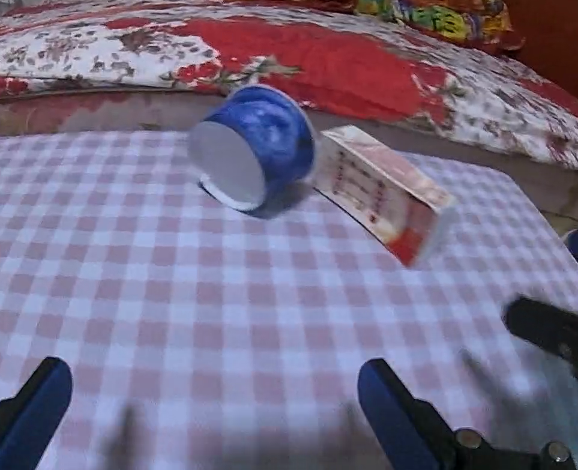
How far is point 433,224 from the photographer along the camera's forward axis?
220mm

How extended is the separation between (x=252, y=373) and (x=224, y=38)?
1.198 ft

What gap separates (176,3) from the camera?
0.663m

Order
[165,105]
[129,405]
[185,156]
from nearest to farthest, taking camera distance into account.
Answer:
1. [129,405]
2. [185,156]
3. [165,105]

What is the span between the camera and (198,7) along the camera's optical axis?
1.972 ft

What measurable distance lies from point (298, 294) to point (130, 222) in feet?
0.405

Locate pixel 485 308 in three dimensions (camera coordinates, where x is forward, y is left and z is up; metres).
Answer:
(0.229, -0.141, -0.048)

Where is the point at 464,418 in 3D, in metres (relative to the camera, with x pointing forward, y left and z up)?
(0.164, -0.100, -0.094)

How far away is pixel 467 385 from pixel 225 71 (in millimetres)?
349

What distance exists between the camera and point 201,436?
138 millimetres

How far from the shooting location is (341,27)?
579mm

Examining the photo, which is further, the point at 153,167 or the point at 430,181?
the point at 153,167

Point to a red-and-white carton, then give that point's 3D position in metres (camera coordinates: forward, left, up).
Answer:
(388,192), at (0.241, -0.068, 0.029)

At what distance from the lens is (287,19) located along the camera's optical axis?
1.895 ft

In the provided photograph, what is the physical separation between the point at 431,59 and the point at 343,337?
1.448ft

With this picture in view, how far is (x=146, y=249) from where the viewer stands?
0.219 meters

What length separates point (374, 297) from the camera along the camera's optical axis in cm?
22.0

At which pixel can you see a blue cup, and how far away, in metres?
(252, 149), 0.219 metres

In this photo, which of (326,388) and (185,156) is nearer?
(326,388)
